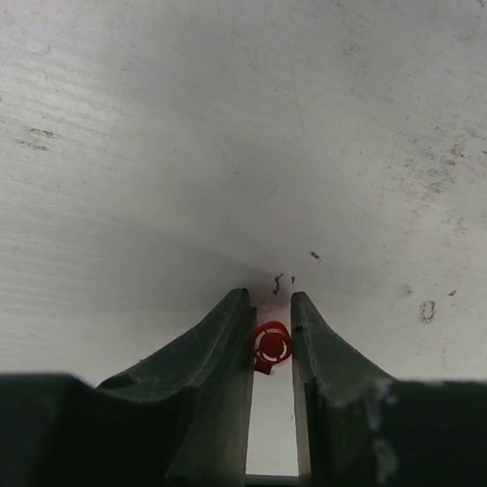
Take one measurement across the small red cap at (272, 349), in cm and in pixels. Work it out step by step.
Real size: about 1.5 cm
Endpoints: (272, 321), (272, 369)
Size in the image = 369 - 321 = 48 px
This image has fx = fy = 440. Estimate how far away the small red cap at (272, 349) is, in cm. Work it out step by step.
Depth = focal length * real size / size in the image = 440 * 1.5 / 48 = 13.8 cm
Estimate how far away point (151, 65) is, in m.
0.11
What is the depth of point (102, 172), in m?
0.12
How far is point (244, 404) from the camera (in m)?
0.12
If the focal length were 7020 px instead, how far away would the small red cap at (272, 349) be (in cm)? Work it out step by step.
Depth = focal length * real size / size in the image = 7020 * 1.5 / 48 = 219.4 cm
